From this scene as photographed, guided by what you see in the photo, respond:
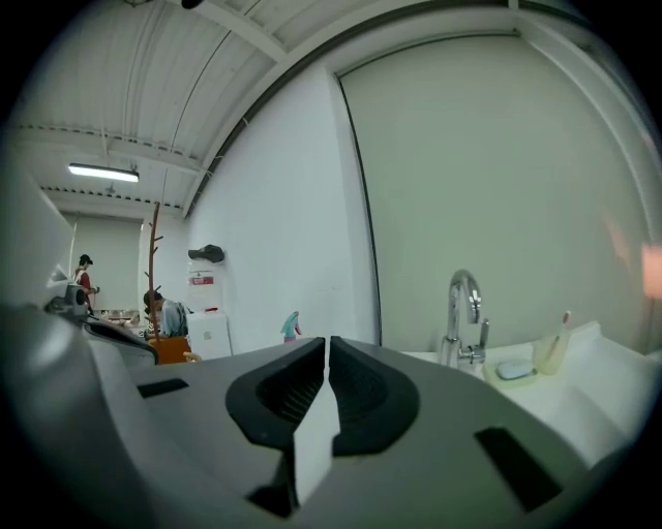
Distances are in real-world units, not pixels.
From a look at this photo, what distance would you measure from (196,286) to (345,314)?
1.15m

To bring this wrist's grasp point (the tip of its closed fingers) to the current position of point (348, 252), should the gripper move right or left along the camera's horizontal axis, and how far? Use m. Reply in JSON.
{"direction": "right", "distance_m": 0.059}

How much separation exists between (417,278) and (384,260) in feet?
0.46

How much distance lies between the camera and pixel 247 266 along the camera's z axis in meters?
0.87

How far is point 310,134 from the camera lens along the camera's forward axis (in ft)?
2.11

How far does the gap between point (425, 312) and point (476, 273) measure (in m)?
0.22

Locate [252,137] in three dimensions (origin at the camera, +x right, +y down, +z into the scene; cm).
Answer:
(-68.5, -107.6, 106.0)

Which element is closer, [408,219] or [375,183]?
[408,219]

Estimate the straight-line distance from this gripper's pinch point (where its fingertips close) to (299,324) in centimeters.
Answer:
55.3

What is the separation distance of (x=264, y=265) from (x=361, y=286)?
511mm

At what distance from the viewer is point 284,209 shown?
69.6cm

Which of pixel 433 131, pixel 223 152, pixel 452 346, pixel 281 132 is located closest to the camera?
pixel 452 346

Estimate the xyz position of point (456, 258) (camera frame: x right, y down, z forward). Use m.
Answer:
(0.419, -0.009, 0.444)

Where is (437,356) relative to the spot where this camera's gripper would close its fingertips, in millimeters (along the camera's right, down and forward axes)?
(286, 201, 224)

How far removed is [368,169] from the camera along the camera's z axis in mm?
641

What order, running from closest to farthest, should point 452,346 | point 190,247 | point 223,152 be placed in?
point 452,346 → point 223,152 → point 190,247

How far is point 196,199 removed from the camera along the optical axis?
92.06 inches

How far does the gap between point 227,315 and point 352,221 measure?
1.15 metres

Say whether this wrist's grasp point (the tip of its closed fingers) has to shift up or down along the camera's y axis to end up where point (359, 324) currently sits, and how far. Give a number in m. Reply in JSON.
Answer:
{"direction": "down", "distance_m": 0.154}

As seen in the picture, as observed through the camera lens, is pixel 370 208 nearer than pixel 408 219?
No

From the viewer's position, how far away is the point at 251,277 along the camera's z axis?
83.0cm

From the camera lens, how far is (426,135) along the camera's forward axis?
494mm

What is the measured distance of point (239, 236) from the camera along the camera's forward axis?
3.149 feet

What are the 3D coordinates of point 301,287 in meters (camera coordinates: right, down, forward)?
(-0.120, 0.104, 0.606)

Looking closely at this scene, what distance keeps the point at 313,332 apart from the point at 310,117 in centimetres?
105.7

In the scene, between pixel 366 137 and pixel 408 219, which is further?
pixel 366 137

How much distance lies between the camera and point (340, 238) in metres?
0.52
